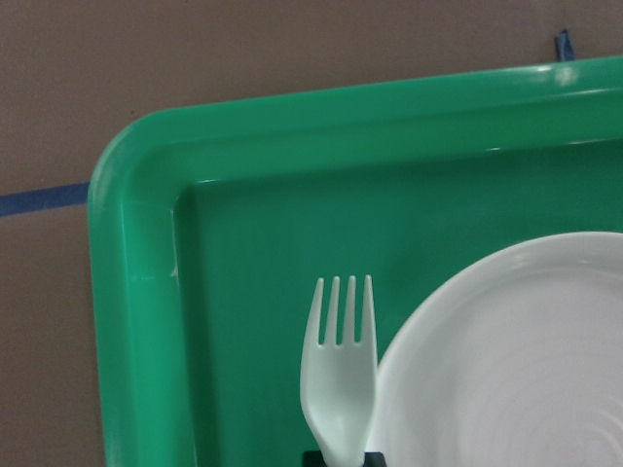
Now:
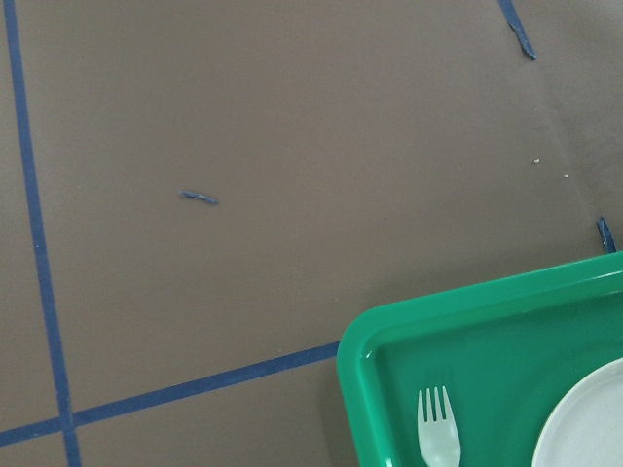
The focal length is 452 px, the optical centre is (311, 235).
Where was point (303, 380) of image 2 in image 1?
[69, 233]
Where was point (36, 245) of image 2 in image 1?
out of view
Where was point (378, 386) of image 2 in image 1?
[171, 250]
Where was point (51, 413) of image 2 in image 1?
out of view
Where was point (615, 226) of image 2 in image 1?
[584, 45]
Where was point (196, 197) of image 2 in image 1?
out of view
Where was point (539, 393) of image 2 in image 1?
[414, 285]
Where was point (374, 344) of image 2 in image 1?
[162, 181]
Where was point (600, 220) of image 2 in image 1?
[560, 33]
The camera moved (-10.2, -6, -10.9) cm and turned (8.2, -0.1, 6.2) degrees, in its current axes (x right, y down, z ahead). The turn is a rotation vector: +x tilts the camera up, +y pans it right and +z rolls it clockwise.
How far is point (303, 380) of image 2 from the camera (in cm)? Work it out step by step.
Match in image 1: (69, 233)
Lens distortion: small
Without the rotation = (69, 233) rotated by (-8.2, 0.1, -6.2) degrees = (71, 325)
Disparity in x = 71 - 303 = -232 px
Pixels from centre = 71 - 311 = -240 px
Depth = (focal length * move right - pixels from centre * move ahead) / disparity = (452 * (-10.2) - (-240) * (-10.9)) / (-232) = (-4610.4 - 2616) / (-232) = -7226.4 / (-232) = 31.1 cm
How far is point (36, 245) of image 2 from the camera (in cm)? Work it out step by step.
Match in image 1: out of view, so can't triangulate
Depth by eye ≈ 34.8 cm
